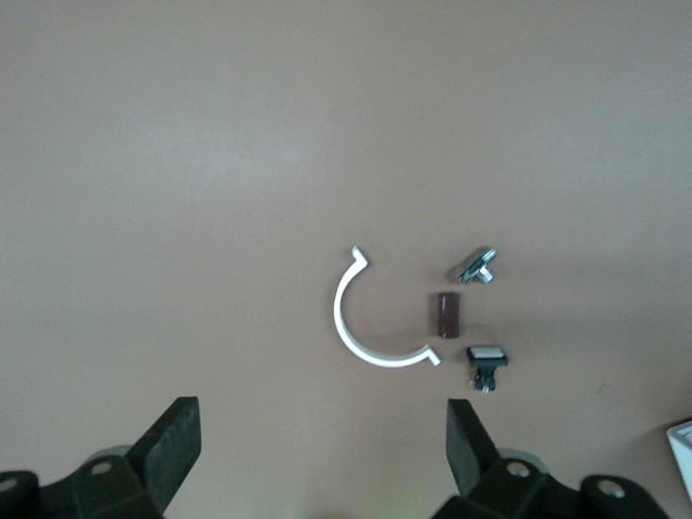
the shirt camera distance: Not in this picture.
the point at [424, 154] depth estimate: 56.3 cm.
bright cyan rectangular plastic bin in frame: 0.
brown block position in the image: [449, 313]
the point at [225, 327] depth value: 60.8 cm.
